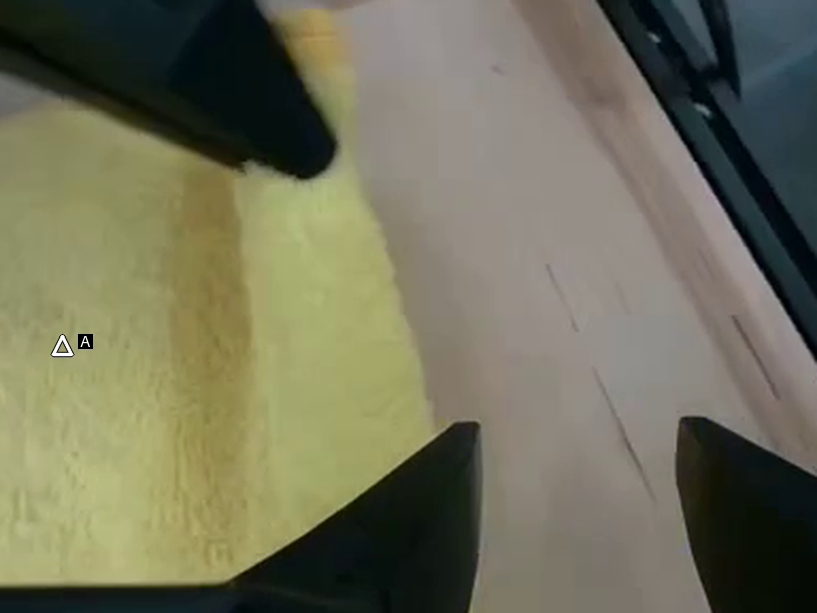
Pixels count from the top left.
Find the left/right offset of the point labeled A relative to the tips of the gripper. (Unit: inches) left 4.6
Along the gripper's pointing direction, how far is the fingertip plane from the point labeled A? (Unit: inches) 2.1
